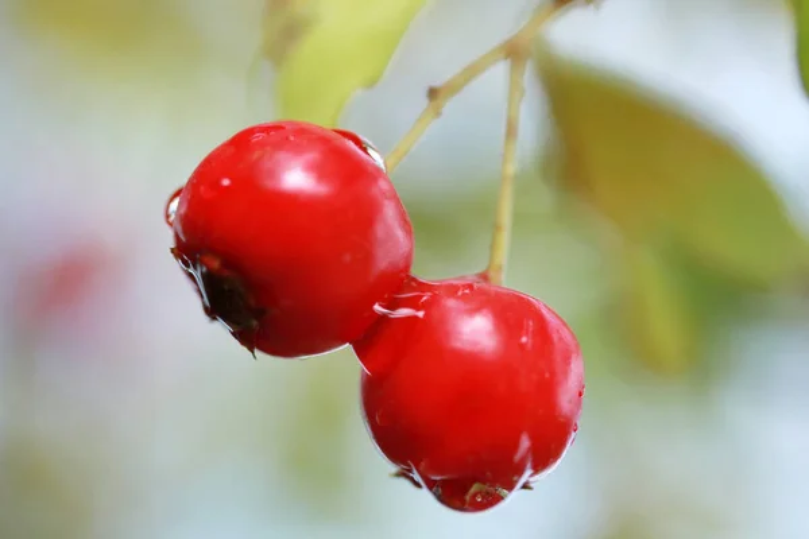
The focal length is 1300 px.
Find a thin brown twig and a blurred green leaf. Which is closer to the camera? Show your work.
Thin brown twig: pixel (507, 169), depth: about 5.8 cm
Blurred green leaf: pixel (666, 177), depth: about 7.8 cm
Compare the depths: 5.8 < 7.8
Answer: thin brown twig
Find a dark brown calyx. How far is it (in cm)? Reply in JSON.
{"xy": [224, 297], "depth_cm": 4.7}
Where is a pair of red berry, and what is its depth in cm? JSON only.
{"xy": [360, 291], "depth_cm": 4.8}
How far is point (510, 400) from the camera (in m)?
0.049
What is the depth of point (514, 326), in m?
0.050
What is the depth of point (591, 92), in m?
0.078
